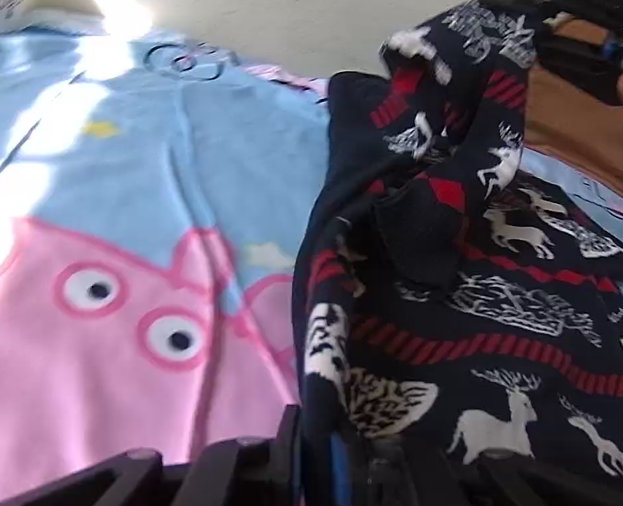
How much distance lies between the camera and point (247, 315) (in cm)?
23.6

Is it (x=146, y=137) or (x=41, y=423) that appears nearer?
(x=41, y=423)

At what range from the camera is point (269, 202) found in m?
0.320

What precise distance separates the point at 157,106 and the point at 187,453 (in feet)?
0.949

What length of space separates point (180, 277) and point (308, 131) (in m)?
0.230

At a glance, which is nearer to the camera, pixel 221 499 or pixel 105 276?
pixel 221 499

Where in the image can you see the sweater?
[495,324]

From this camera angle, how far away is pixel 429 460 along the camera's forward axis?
0.285ft

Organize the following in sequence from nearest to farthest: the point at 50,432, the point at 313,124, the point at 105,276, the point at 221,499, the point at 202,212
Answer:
the point at 221,499
the point at 50,432
the point at 105,276
the point at 202,212
the point at 313,124

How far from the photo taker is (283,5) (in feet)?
1.740

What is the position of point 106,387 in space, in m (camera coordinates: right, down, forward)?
(-0.081, 0.051, 0.179)

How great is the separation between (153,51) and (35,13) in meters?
0.172

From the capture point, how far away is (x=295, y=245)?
29.4cm

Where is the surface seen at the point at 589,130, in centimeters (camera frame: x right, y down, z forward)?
(40.6, -19.0, 64.1)

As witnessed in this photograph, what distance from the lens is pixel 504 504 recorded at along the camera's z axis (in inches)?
2.81

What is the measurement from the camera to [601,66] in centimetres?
30.9

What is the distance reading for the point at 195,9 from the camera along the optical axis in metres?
0.521

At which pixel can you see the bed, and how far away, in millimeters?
(55, 164), 272 millimeters

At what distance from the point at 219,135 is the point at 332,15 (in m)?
0.277
